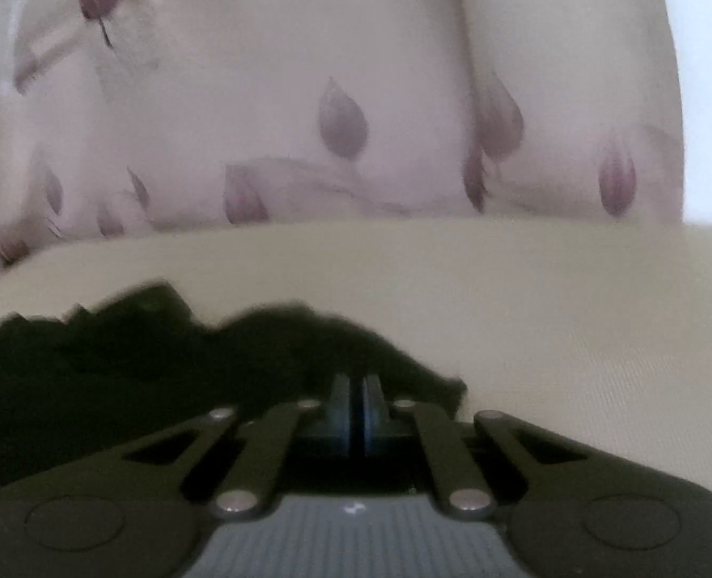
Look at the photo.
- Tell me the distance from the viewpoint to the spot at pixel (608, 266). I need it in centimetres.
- Somewhere near 28.4 centimetres.
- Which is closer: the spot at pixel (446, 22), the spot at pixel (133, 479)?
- Going with the spot at pixel (133, 479).
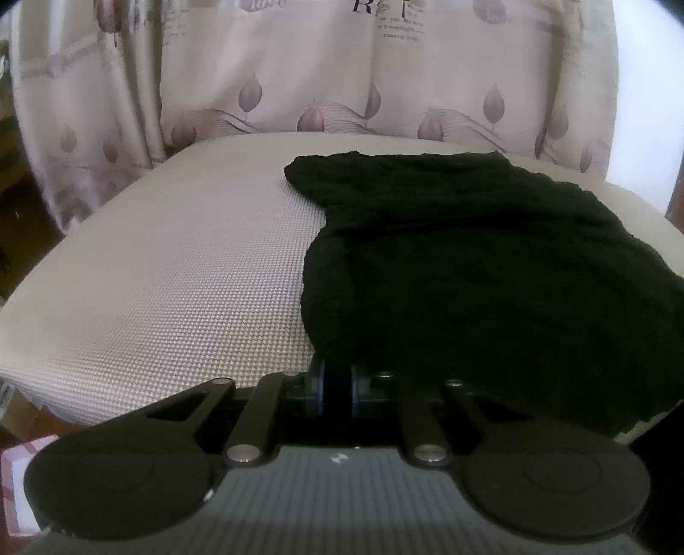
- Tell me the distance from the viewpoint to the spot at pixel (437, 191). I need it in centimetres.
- Somewhere near 32.0 centimetres.
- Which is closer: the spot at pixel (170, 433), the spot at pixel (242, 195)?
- Going with the spot at pixel (170, 433).
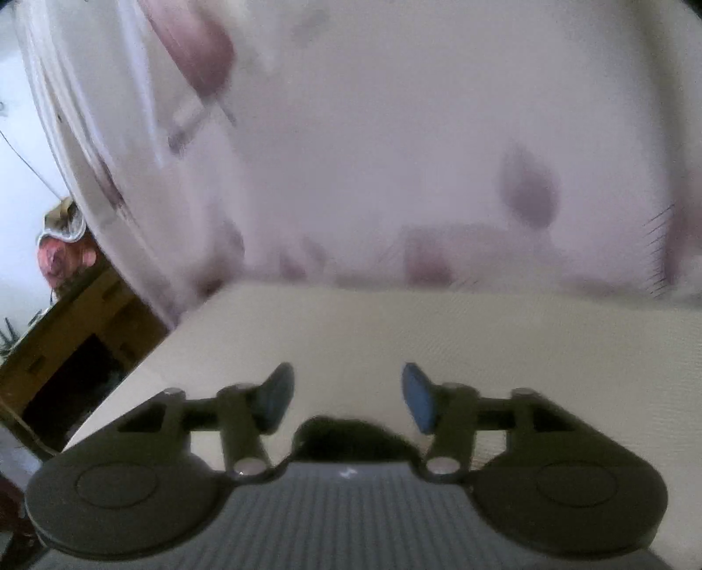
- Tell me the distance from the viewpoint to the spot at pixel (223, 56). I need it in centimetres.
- Somewhere near 25.6 centimetres.
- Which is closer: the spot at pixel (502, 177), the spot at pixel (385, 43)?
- Going with the spot at pixel (385, 43).
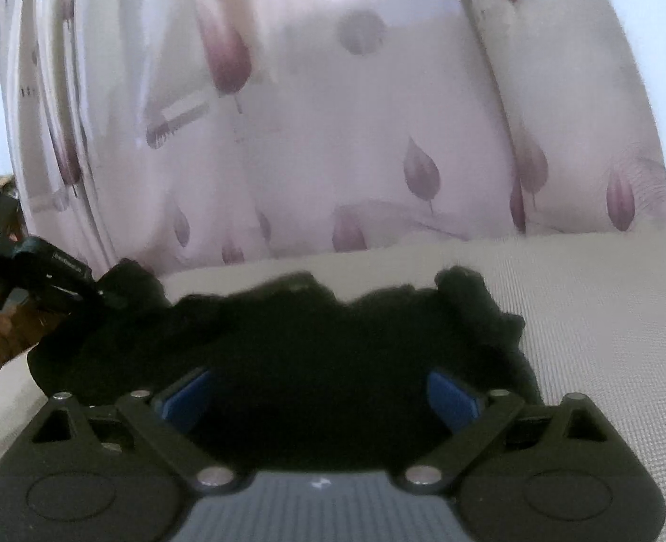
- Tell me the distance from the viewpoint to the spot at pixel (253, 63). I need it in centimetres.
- Somewhere near 47.5 centimetres.
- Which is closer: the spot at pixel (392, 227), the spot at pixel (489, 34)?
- Going with the spot at pixel (489, 34).
